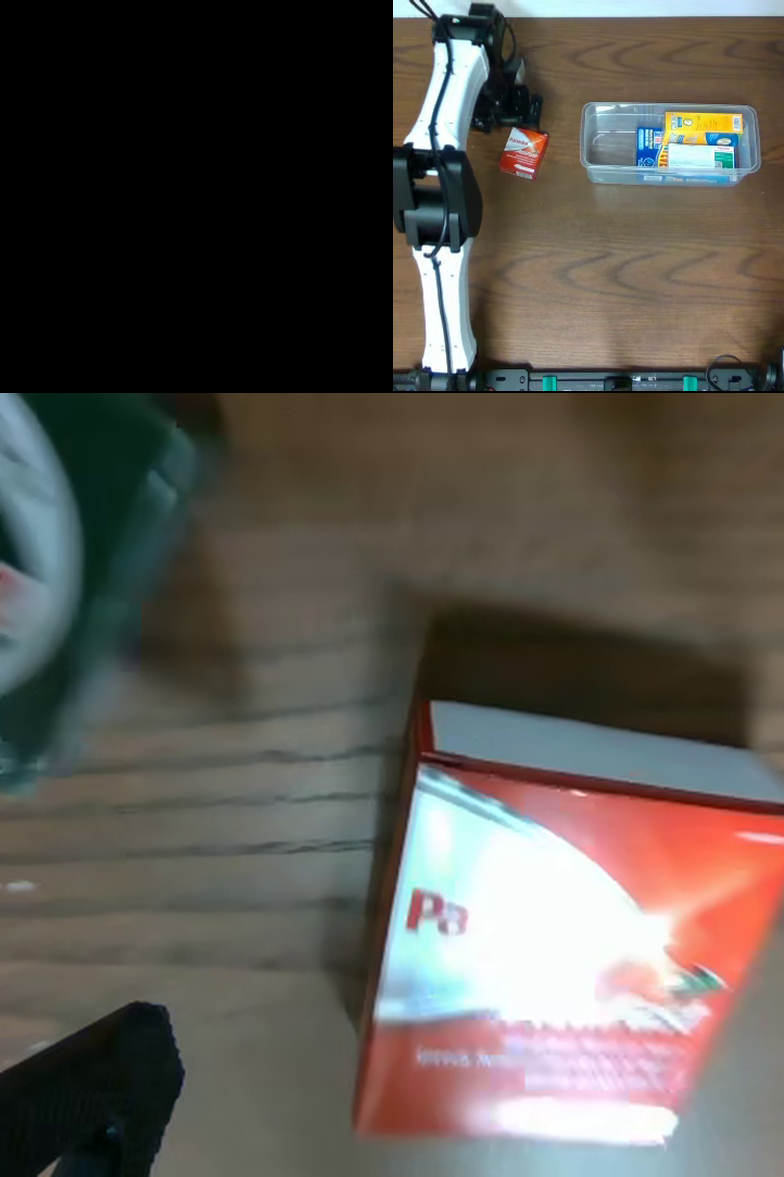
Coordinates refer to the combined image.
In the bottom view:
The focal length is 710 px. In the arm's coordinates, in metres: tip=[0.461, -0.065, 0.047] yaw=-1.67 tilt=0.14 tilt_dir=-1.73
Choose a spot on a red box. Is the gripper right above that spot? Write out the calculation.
Red box: pixel (567, 940)
Going straight down, the gripper lands at: (466, 905)
Gap right in the image ≈ 0.018 m
Gap up in the image ≈ -0.009 m
Image right, in the arm's axes = (cos(yaw), sin(yaw)) = (cos(-1.67), sin(-1.67)) = (-0.099, -0.995)
Image up, in the arm's axes = (-sin(yaw), cos(yaw)) = (0.995, -0.099)
Move = gap right * image right + gap up * image up = 0.018 * (-0.099, -0.995) + (-0.009) * (0.995, -0.099) = (-0.011, -0.017) m
Goal = tip + move = (0.461, -0.065) + (-0.011, -0.017) = (0.450, -0.082) m
Length of the move = sqrt((-0.011)^2 + (-0.017)^2) = 0.02025 m
Lined up (within 0.02 m)? 0.02025 >= 0.02, so no
